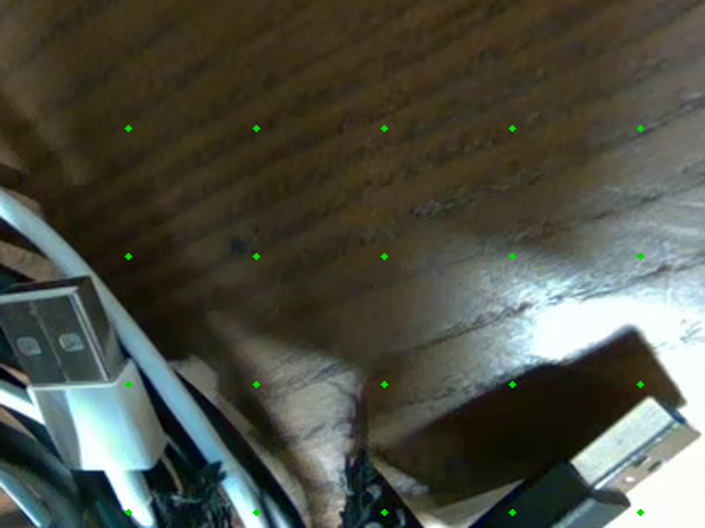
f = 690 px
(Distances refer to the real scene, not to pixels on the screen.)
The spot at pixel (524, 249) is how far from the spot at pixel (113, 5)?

about 0.05 m

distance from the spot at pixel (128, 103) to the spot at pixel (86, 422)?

about 0.04 m

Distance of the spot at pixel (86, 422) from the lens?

about 0.08 m

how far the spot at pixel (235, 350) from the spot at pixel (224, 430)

about 0.01 m

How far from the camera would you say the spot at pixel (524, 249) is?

about 0.08 m

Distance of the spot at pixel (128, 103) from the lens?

about 0.08 m

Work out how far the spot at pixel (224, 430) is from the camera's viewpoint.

about 0.09 m

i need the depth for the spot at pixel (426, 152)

about 0.08 m

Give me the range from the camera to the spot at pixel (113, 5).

about 0.07 m

